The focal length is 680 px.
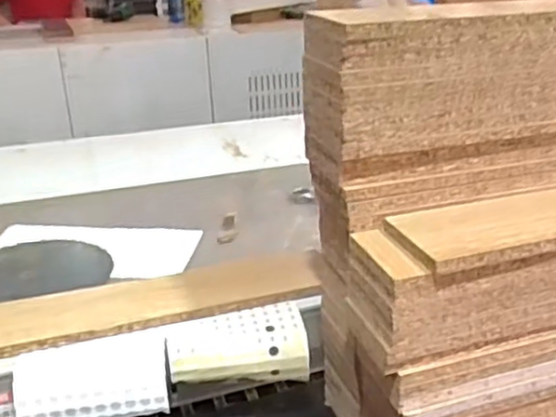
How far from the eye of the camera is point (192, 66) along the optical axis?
2368 mm

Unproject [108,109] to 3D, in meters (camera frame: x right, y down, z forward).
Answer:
(-0.558, -0.328, 2.337)

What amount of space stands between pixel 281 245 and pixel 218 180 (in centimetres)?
24.3

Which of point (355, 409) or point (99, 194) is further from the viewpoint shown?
point (99, 194)

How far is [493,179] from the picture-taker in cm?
61.5

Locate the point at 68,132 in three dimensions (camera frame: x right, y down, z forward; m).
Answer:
(-0.683, -0.248, 2.319)

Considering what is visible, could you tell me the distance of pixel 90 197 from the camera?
1.029 meters

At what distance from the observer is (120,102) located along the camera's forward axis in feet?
7.667

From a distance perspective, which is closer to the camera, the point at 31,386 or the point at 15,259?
the point at 31,386

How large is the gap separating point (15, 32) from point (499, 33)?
86.03 inches

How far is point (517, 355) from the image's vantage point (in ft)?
1.875

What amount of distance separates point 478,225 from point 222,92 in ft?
6.367

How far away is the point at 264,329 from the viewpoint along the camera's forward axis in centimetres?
68.3

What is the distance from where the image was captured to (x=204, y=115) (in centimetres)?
244.3

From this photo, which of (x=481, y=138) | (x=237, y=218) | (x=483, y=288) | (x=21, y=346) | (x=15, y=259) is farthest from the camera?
(x=237, y=218)

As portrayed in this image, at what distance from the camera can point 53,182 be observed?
3.517 feet

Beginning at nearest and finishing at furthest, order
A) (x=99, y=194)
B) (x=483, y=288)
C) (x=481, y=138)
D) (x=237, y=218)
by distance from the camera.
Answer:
(x=483, y=288), (x=481, y=138), (x=237, y=218), (x=99, y=194)

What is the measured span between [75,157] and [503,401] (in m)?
0.827

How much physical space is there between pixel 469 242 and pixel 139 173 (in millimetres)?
684

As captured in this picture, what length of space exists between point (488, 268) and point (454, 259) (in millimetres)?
34

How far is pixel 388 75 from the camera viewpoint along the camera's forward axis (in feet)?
1.792

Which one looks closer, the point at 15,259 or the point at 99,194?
the point at 15,259

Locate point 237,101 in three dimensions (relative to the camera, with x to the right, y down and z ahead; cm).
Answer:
(-13.7, -37.3, 242.7)
